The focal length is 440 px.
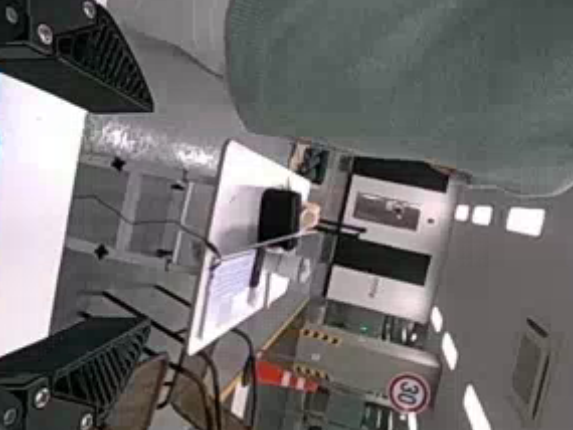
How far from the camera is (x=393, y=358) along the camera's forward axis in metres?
6.980

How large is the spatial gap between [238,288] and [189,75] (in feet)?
4.429

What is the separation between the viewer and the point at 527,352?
157.11 inches

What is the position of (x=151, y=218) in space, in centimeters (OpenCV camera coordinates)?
(-67.5, 1.5, 221.6)

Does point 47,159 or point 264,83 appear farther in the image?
point 264,83

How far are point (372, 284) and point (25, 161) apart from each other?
9441mm

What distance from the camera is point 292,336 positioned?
7.575 metres

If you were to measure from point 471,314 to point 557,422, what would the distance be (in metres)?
2.975

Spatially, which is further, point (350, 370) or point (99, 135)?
point (350, 370)

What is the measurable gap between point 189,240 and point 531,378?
326.6 centimetres

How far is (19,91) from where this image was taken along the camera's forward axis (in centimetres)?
43.7

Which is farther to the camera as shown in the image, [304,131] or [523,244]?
[523,244]

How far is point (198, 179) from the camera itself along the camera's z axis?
4.215 feet

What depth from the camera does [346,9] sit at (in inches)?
25.21

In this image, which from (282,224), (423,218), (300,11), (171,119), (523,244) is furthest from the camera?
(423,218)

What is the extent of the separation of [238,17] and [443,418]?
22.368 ft

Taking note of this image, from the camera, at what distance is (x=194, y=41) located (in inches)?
29.99

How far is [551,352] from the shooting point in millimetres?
3530

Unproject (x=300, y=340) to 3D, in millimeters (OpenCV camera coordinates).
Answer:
(242, 2122, 7330)

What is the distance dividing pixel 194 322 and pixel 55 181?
28.98 inches

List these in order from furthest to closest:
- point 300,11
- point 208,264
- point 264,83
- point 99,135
1. point 99,135
2. point 208,264
3. point 264,83
4. point 300,11

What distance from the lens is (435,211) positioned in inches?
365.58

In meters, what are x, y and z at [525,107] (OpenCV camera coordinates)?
(0.364, -0.164, 0.645)
